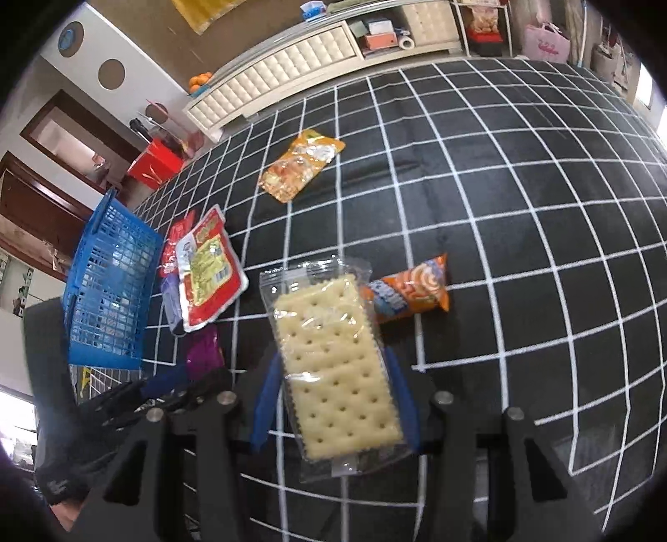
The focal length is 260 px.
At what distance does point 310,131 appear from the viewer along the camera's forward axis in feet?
0.844

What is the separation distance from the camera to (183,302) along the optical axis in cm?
23.8

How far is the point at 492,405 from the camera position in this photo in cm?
11.6

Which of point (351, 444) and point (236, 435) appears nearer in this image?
point (236, 435)

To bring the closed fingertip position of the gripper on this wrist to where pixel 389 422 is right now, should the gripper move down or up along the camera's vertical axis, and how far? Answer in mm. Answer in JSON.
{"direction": "down", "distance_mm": 19}

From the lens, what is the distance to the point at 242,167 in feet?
1.026

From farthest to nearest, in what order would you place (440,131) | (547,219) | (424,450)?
(440,131) > (547,219) > (424,450)

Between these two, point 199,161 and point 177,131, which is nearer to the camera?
point 199,161

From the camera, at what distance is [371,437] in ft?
0.285

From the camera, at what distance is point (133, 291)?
278 millimetres

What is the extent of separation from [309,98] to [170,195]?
0.323m

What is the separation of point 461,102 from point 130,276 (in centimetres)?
47.0

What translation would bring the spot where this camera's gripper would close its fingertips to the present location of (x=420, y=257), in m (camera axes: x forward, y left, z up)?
(0.039, -0.058, 0.055)

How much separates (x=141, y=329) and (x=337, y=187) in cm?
32.1

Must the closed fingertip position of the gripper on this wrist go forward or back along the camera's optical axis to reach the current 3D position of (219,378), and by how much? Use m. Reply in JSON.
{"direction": "forward", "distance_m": 0.023}

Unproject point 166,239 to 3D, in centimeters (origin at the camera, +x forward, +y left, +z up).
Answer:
(34.4, 27.1, 7.2)

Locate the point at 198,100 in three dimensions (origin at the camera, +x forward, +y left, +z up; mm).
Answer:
(1132, 864, 1167)

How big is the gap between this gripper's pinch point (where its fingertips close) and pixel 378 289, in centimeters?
4.6

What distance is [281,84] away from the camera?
114.8 cm

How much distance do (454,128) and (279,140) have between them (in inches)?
8.73

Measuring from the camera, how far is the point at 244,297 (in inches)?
8.74

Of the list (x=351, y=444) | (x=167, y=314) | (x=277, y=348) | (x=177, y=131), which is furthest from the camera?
(x=177, y=131)

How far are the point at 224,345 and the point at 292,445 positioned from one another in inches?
4.28

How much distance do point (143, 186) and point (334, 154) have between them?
3045 mm

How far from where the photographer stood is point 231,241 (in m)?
0.260

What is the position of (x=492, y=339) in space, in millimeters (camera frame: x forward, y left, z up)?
(130, -96, -33)

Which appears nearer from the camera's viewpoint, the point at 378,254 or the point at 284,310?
the point at 284,310
